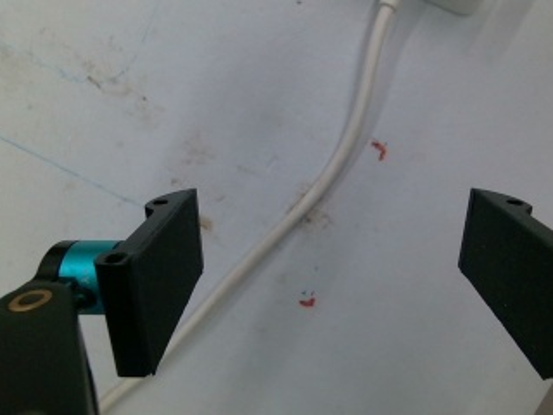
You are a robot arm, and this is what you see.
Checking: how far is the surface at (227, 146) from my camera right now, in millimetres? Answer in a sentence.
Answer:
From the viewpoint of this photo, the surface at (227, 146) is 220 mm away.
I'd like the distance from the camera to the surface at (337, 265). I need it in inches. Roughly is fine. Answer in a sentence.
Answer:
The camera is separated from the surface at (337, 265) by 8 in.
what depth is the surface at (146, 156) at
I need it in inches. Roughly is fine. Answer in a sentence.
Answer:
Relative to the camera, the surface at (146, 156) sits at a depth of 9 in.
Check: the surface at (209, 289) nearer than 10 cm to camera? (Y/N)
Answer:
N
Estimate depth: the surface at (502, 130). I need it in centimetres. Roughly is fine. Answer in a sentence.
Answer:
The camera is separated from the surface at (502, 130) by 19 cm.
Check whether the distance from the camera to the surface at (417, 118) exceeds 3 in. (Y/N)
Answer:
Y
